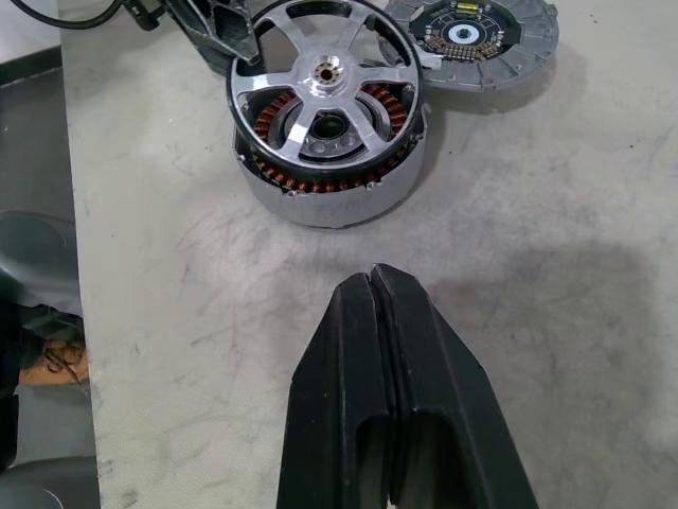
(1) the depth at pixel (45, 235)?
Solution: Pixel (45, 235) sits about 37.4 centimetres away.
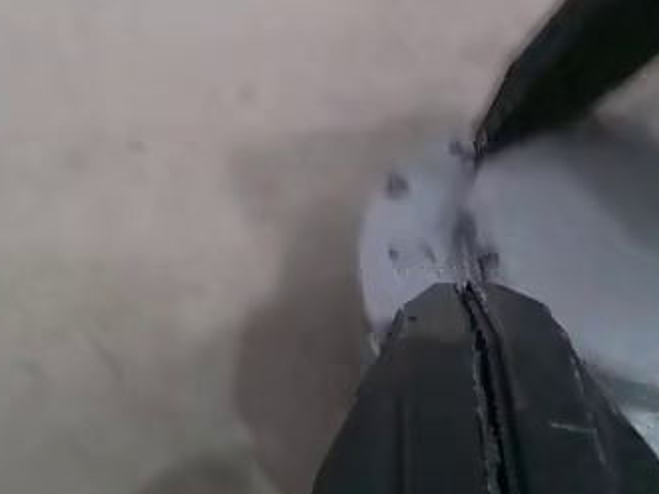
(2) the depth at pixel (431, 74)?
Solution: Pixel (431, 74) sits about 21.8 centimetres away.
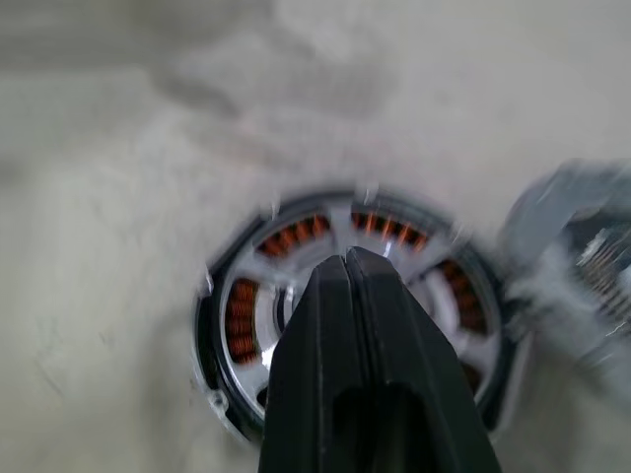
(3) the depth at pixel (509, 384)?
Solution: Pixel (509, 384) sits about 9.7 centimetres away.
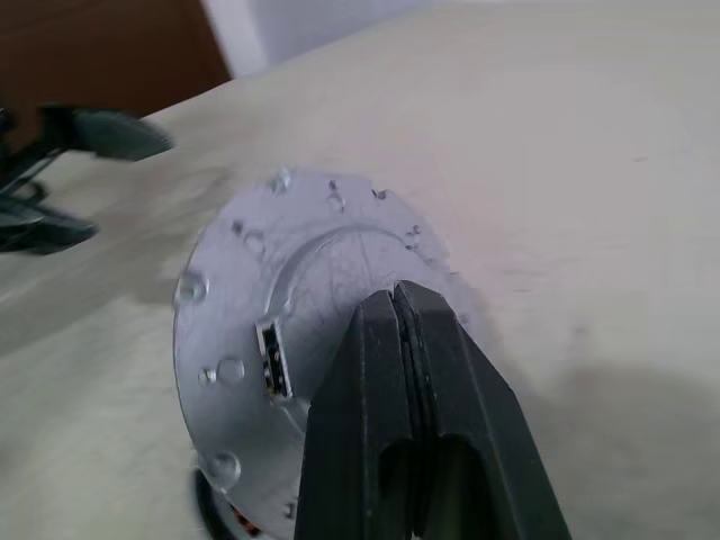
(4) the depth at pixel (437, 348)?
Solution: Pixel (437, 348) sits about 7.0 centimetres away.
